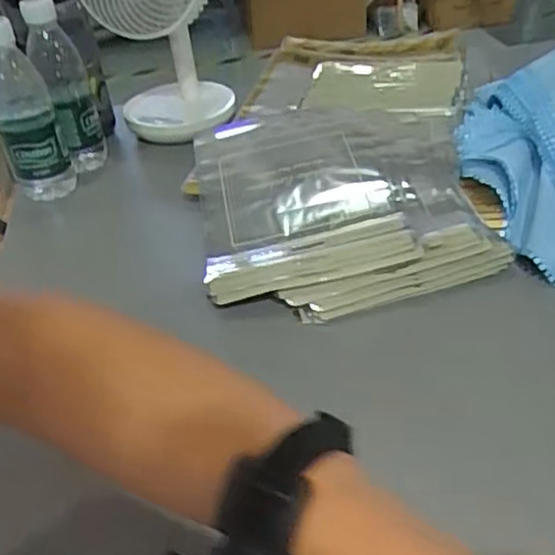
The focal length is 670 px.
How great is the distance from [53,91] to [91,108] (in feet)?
0.135

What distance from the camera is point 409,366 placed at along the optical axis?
0.499 meters

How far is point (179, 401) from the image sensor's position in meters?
0.288

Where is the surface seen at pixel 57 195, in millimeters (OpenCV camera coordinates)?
(-230, -85, 723)

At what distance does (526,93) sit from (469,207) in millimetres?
180

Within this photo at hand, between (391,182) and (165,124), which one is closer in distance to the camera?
(391,182)

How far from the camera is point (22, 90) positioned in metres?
0.675

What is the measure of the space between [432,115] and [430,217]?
20.8 centimetres

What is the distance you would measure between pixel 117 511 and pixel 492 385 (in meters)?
0.267

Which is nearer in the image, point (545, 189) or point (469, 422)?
point (469, 422)

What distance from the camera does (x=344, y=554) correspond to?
0.822ft

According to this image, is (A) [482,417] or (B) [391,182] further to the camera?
(B) [391,182]

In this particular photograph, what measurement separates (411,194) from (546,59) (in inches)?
9.66

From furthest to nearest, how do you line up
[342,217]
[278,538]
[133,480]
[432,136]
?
[432,136] > [342,217] > [133,480] > [278,538]

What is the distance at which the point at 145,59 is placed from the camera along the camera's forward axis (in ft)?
7.597

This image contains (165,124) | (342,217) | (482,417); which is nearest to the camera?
(482,417)

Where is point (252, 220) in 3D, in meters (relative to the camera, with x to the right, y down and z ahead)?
(-0.023, -0.053, 0.634)

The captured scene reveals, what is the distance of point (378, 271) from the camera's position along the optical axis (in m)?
0.531

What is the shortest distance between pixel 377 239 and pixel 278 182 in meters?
0.131

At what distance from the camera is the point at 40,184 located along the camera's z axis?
2.364ft

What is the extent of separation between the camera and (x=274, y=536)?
27.0 cm

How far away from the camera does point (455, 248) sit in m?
0.532

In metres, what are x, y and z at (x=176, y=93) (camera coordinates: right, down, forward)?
(-0.120, -0.220, 0.827)
